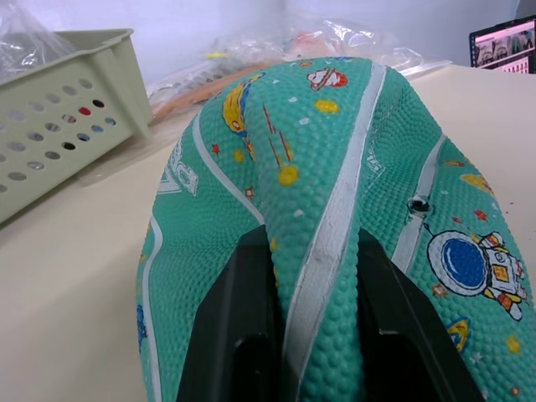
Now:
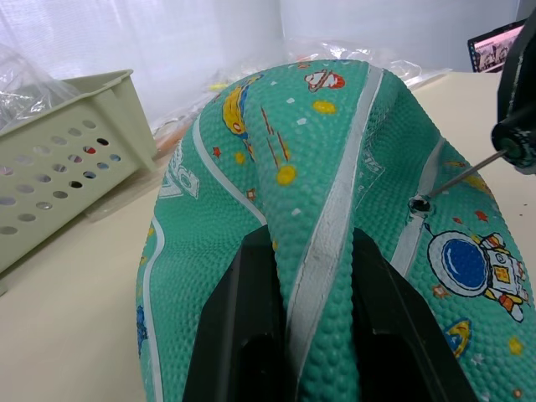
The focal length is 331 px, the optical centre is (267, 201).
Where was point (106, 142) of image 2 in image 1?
[102, 104]
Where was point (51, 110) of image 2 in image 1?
[46, 66]
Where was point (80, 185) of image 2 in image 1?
[73, 147]
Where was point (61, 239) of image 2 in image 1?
[51, 200]
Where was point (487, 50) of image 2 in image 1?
[487, 46]
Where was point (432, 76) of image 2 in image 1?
[433, 67]
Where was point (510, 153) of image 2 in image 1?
moved
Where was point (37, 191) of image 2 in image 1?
[28, 150]
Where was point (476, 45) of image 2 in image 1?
[477, 39]
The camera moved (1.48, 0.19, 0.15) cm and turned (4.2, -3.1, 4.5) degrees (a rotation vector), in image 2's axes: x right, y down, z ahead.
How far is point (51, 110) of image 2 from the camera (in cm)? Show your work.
In image 1: (46, 66)
Lens distortion: small
Without the rotation = (46, 66) rotated by (-4.2, 3.1, -4.5) degrees = (68, 113)
Disparity in x = 68 − 51 = 17 px
Pixels from centre = 68 − 267 = -199 px
Depth = (focal length × move right − pixels from centre × move ahead) / disparity = (331 × 1.48 − (-199) × 0.15) / 17 = (489.88 − (-29.85)) / 17 = 519.73 / 17 = 30.6 cm
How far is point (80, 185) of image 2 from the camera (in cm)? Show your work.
In image 1: (73, 147)
Lens distortion: small
Without the rotation = (73, 147) rotated by (-4.2, 3.1, -4.5) degrees = (95, 187)
Disparity in x = 95 − 80 = 15 px
Pixels from centre = 95 − 267 = -172 px
Depth = (focal length × move right − pixels from centre × move ahead) / disparity = (331 × 1.48 − (-172) × 0.15) / 15 = (489.88 − (-25.8)) / 15 = 515.68 / 15 = 34.4 cm
